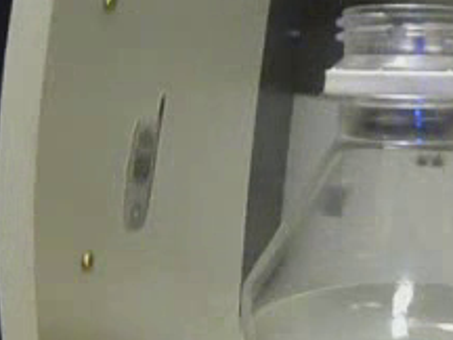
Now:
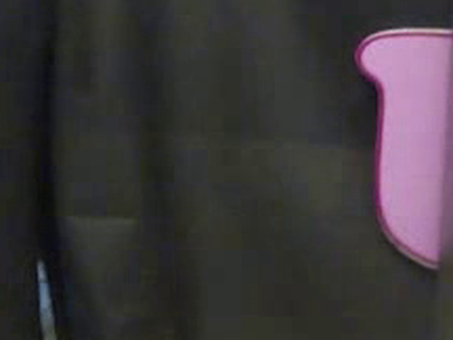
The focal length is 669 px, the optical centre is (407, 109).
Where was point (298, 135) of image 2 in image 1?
hidden
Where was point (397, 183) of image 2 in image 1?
hidden
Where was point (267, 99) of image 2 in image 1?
hidden
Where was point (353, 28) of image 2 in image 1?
hidden
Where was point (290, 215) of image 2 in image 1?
hidden
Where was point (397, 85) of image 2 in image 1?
hidden
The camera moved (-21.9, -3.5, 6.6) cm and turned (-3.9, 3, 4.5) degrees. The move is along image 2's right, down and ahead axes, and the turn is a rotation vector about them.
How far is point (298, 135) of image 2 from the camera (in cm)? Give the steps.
Match in image 1: hidden, so can't triangulate
Depth ≈ 69.4 cm
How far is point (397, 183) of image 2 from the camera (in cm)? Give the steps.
Match in image 1: hidden, so can't triangulate
Depth ≈ 71.2 cm
